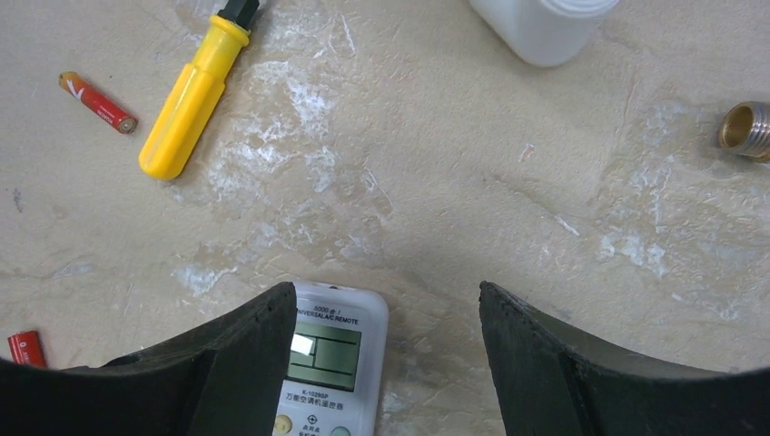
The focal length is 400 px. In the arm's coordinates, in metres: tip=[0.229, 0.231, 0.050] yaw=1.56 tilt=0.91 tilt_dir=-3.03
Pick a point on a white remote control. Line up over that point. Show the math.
White remote control: pixel (330, 391)
Spot straight below the gripper: (399, 286)
Offset right in the image ≈ -0.027 m
Offset up in the image ≈ -0.041 m
Image right, in the arm's axes = (cos(yaw), sin(yaw)) = (cos(1.56), sin(1.56)) = (0.011, 1.000)
Image up, in the arm's axes = (-sin(yaw), cos(yaw)) = (-1.000, 0.011)
Move = offset right * image right + offset up * image up = -0.027 * (0.011, 1.000) + (-0.041) * (-1.000, 0.011) = (0.041, -0.027) m
Target = tip + move = (0.229, 0.231) + (0.041, -0.027) = (0.270, 0.204) m
Length of the move = sqrt(0.041^2 + (-0.027)^2) = 0.049 m
Already lined up (within 0.02 m)? 0.049 >= 0.02, so no
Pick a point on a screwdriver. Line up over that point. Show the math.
Screwdriver: pixel (196, 93)
Spot straight below the gripper: (399, 286)
Offset right in the image ≈ -0.091 m
Offset up in the image ≈ 0.090 m
Image right, in the arm's axes = (cos(yaw), sin(yaw)) = (cos(1.56), sin(1.56)) = (0.011, 1.000)
Image up, in the arm's axes = (-sin(yaw), cos(yaw)) = (-1.000, 0.011)
Move = offset right * image right + offset up * image up = -0.091 * (0.011, 1.000) + 0.090 * (-1.000, 0.011) = (-0.091, -0.090) m
Target = tip + move = (0.229, 0.231) + (-0.091, -0.090) = (0.138, 0.141) m
Length of the move = sqrt((-0.091)^2 + (-0.090)^2) = 0.128 m
Already lined up (within 0.02 m)? 0.128 >= 0.02, so no
